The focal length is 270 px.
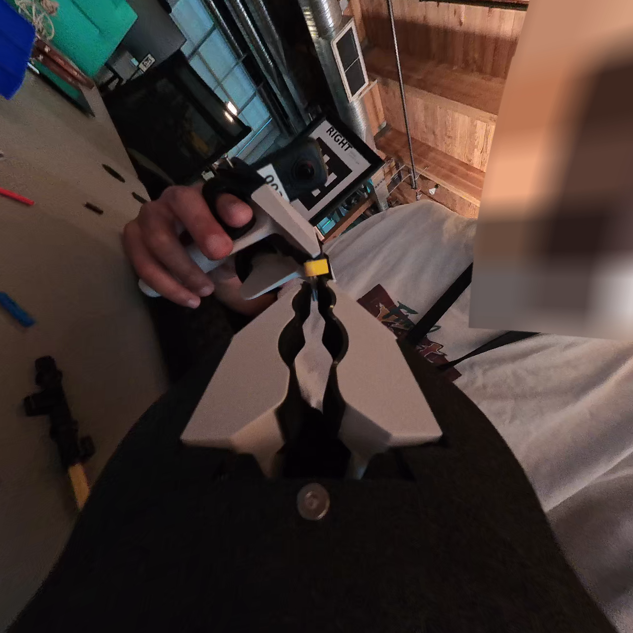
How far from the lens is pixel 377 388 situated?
7.7 cm

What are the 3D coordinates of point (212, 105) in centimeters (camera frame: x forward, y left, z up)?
(107.9, 42.3, 85.5)

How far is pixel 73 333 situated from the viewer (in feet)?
0.577

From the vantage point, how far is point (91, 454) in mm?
126

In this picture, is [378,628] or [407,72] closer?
[378,628]

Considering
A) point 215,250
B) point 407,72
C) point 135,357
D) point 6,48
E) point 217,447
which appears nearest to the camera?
point 217,447

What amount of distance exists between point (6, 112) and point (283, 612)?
1.740 feet

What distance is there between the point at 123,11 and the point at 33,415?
1341mm

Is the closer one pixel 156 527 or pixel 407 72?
pixel 156 527

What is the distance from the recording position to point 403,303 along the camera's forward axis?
0.331 metres

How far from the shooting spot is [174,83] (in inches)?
42.09

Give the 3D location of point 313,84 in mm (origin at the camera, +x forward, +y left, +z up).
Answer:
(4493, 53, 3924)

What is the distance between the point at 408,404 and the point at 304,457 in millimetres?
199

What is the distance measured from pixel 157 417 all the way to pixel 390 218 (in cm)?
41.6

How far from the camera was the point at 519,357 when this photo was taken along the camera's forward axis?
0.268 metres

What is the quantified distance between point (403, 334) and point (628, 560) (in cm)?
22.7

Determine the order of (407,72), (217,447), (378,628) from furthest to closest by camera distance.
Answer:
1. (407,72)
2. (217,447)
3. (378,628)

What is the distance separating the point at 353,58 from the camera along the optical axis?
3.178m

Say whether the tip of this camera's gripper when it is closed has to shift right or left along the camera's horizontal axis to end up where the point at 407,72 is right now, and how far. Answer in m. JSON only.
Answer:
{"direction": "right", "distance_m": 1.127}

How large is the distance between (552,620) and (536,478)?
0.255 m

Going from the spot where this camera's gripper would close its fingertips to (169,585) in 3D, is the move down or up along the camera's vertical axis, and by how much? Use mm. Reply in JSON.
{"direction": "down", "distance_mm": 55}

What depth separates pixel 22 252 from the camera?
7.51 inches

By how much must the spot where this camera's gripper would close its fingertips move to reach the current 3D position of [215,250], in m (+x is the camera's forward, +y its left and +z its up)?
(0.004, 0.060, 0.024)

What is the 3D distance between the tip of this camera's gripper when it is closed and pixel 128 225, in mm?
156

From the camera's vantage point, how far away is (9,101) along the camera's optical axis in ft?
1.105

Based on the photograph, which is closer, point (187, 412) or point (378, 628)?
point (378, 628)

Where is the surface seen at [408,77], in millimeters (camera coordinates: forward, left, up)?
(3269, -1134, 2936)
